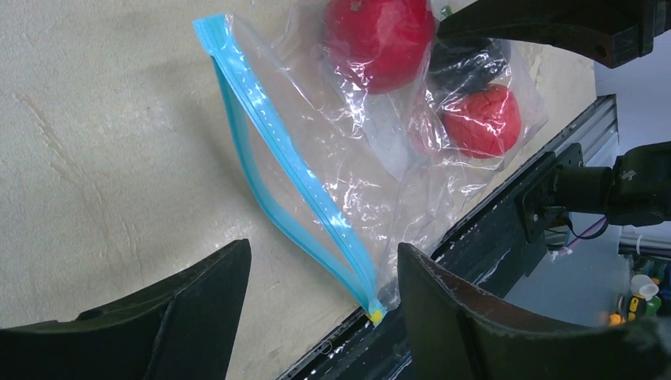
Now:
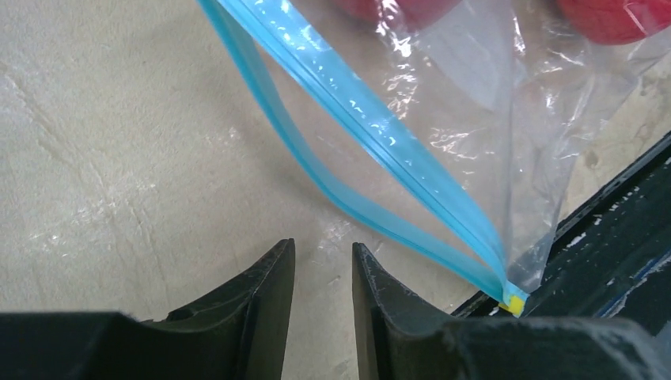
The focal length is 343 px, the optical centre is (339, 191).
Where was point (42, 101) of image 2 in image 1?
[58, 131]
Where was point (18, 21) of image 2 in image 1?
[48, 64]
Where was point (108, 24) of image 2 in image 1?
[123, 74]
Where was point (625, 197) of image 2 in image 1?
[469, 230]
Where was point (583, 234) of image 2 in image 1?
[443, 255]
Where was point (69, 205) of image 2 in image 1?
[70, 218]
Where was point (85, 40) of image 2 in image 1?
[102, 85]
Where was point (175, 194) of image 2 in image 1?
[161, 213]
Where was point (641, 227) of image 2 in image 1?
[477, 251]
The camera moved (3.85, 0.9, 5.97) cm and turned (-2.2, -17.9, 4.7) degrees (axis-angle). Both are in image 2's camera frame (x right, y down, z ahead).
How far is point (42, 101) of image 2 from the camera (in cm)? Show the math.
Same point in image 1: (58, 131)
Lens distortion: small
With the camera's turn undone = (58, 131) rotated by (2.2, 17.9, -4.7) degrees = (200, 144)
Disparity in x = 200 - 42 = 158 px
Pixels from centre = 200 - 339 = -139 px
Depth = (focal length * move right - pixels from centre * move ahead) / disparity = (343 * 3.85 - (-139) * 5.97) / 158 = (1320.55 - (-829.83)) / 158 = 2150.38 / 158 = 13.6 cm
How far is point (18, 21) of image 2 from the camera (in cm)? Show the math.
Same point in image 1: (48, 64)
Lens distortion: small
With the camera's turn undone = (48, 64) rotated by (2.2, 17.9, -4.7) degrees = (188, 90)
Disparity in x = 188 - 18 = 170 px
Pixels from centre = 188 - 339 = -151 px
Depth = (focal length * move right - pixels from centre * move ahead) / disparity = (343 * 3.85 - (-151) * 5.97) / 170 = (1320.55 - (-901.47)) / 170 = 2222.02 / 170 = 13.1 cm
